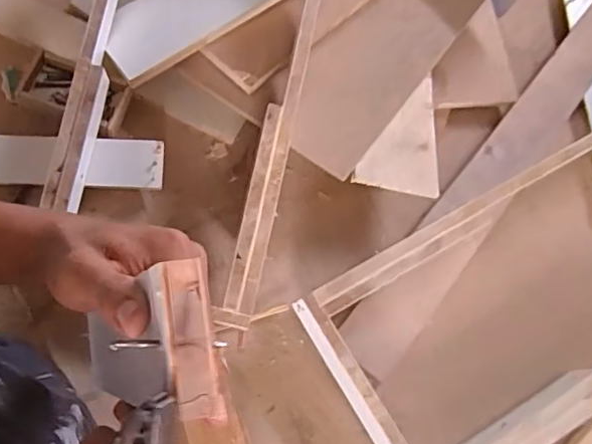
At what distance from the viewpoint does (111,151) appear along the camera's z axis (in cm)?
71.0

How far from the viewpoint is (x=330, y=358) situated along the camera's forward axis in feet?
2.240

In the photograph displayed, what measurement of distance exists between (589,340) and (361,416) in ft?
1.076

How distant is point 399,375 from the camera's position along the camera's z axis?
2.447 feet

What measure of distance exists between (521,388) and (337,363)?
0.241 meters

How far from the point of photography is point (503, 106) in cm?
90.7

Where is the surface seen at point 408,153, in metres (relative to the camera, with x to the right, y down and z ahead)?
(0.136, -0.090, 0.792)

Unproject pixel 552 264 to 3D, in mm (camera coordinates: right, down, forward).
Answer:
(321, 57, 837)

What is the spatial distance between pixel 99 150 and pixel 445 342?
51.1 centimetres

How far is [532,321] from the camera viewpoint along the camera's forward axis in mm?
804

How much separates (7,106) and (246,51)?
0.347 meters

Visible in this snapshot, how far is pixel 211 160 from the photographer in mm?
788

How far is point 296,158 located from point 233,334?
0.257 m

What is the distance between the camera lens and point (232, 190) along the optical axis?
0.786m

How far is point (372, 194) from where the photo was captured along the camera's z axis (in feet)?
2.755

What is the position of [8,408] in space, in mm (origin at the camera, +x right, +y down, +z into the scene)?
(-210, 137, 374)

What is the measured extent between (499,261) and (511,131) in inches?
7.77

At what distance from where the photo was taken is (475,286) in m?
0.804
